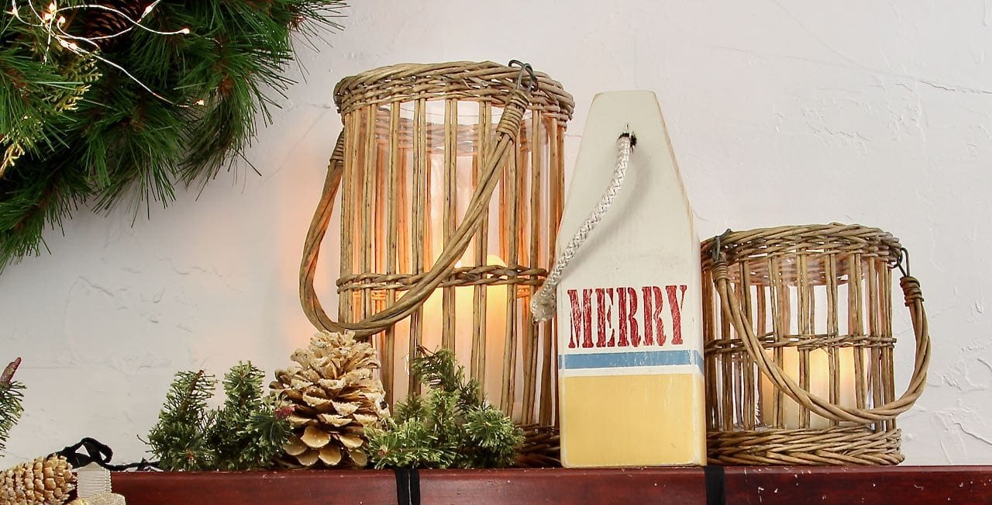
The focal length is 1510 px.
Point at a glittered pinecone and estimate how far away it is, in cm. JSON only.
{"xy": [332, 400], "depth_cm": 111.3}
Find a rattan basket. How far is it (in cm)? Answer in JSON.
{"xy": [449, 225], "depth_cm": 119.6}
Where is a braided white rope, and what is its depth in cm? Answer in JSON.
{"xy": [590, 223], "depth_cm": 110.7}
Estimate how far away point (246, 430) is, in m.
1.083
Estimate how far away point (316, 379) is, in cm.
111.7
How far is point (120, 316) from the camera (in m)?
1.444
